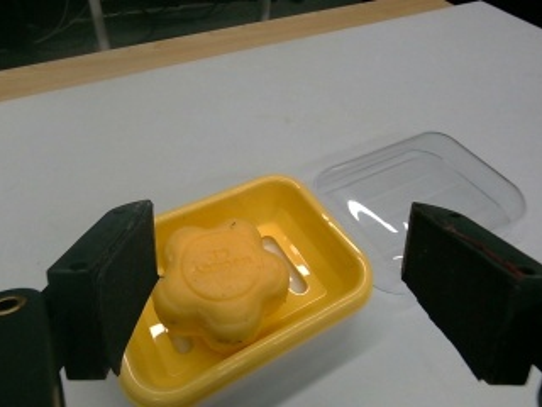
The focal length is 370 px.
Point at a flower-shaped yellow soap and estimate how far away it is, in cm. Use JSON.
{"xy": [222, 285], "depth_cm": 16.3}
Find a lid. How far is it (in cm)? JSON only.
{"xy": [424, 170], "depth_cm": 28.8}
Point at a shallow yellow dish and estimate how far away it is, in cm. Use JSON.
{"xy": [175, 372], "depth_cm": 17.6}
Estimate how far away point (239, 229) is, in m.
0.185
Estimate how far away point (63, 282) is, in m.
0.065
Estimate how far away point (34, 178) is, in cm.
25.7
